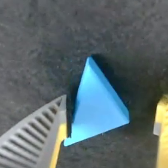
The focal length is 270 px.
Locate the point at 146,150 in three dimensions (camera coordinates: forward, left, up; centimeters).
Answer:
(14.5, -3.3, -3.5)

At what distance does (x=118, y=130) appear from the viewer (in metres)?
0.14

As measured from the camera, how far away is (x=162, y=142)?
3.82 inches

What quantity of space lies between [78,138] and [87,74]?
0.110 ft

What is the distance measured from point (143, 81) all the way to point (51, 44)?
4.2 cm

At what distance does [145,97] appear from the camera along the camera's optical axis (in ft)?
0.40

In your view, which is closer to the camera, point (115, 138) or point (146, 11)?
point (146, 11)

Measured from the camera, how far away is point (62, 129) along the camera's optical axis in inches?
4.43

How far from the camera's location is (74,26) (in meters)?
0.10

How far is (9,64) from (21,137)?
0.112ft

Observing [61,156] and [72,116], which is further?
[61,156]

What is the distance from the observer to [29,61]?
4.53 inches

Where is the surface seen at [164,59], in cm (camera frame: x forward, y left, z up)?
(11.0, -3.3, 1.0)

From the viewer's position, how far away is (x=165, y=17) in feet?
0.32

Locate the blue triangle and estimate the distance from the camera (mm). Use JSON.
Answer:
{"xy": [95, 105], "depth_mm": 117}

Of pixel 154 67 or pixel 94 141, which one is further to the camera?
pixel 94 141

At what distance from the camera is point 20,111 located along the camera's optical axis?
0.13m
